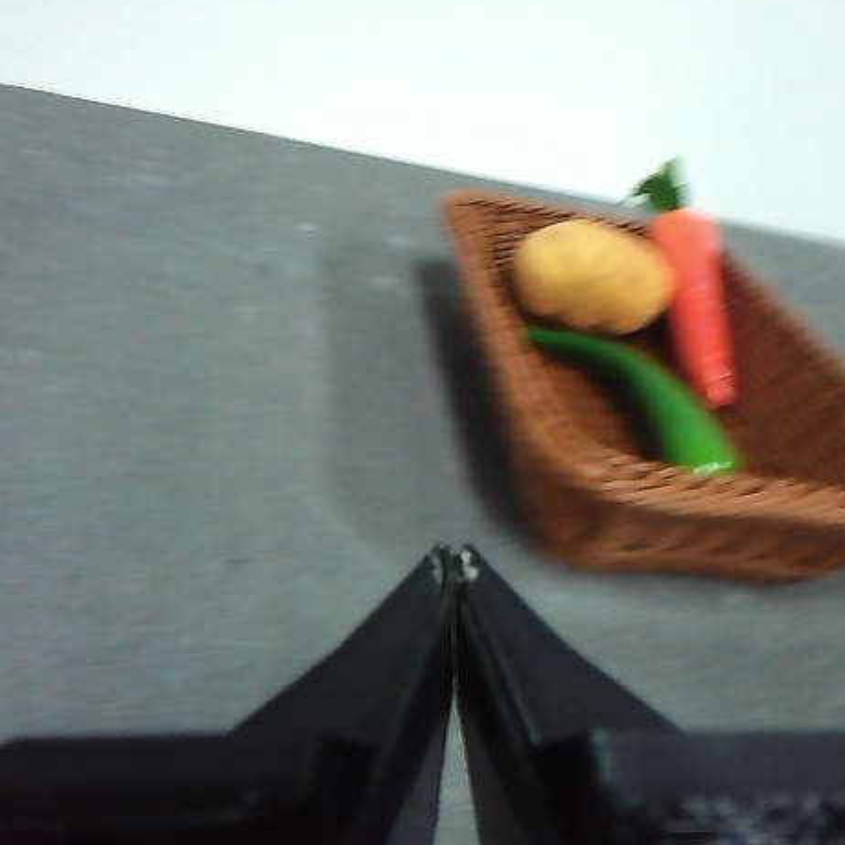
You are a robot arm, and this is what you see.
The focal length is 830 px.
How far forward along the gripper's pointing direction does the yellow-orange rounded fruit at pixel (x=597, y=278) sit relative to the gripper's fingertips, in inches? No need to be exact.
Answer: 14 in
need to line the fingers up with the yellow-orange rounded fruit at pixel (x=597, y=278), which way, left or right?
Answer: right
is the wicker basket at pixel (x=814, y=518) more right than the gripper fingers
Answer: yes
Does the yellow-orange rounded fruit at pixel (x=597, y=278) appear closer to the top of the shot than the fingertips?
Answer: yes
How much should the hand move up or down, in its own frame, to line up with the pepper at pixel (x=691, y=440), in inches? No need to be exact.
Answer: 3 in down
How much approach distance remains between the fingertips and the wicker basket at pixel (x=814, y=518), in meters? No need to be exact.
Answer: 0.15 m
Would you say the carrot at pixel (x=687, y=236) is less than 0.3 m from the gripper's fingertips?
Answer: no
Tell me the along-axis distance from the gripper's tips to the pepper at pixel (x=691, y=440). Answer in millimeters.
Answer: 216 mm
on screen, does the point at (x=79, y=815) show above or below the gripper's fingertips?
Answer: below
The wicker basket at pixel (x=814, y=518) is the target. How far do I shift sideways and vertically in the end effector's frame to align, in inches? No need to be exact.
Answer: 5 in right, 3 in down
